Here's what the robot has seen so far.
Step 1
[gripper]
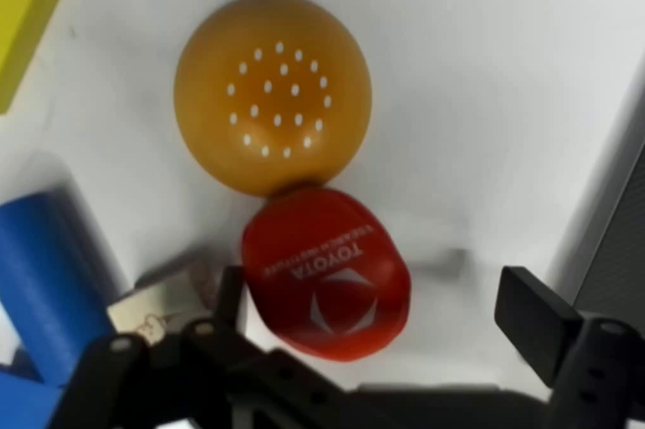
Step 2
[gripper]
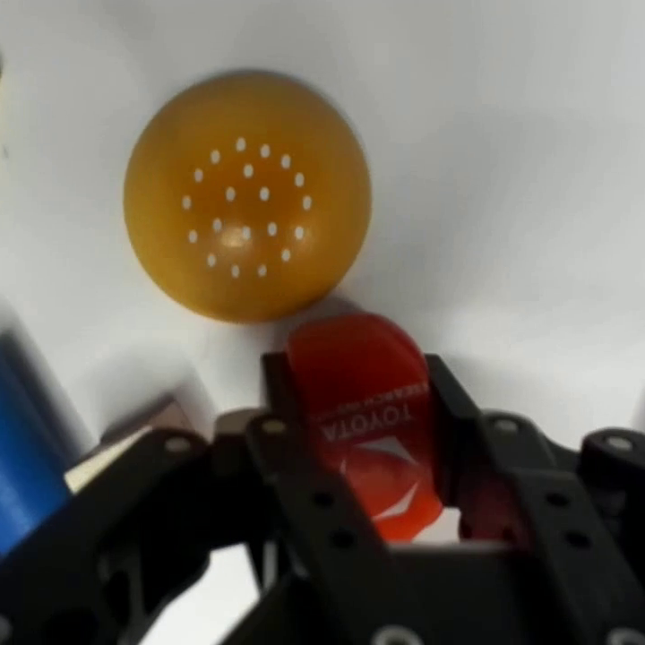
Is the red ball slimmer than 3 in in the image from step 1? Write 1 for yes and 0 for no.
1

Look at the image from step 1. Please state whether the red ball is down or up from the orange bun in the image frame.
down

